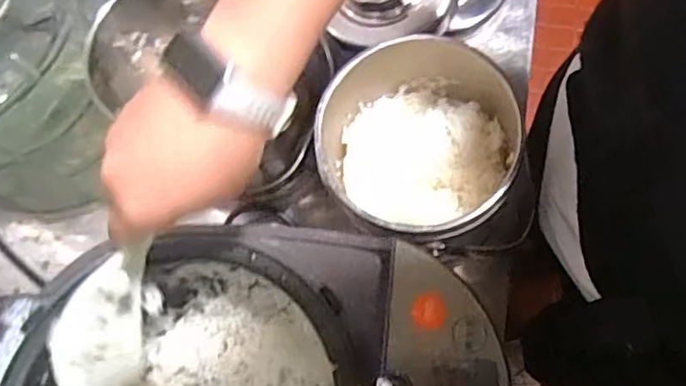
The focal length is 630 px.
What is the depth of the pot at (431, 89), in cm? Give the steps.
Endpoints: (313, 140), (524, 140)
Actual size ≈ 16.3 cm
Apparent size = 524 − 313 = 211 px
Depth = focal length × actual size / apparent size = 630 × 16.3 / 211 = 48.7 cm
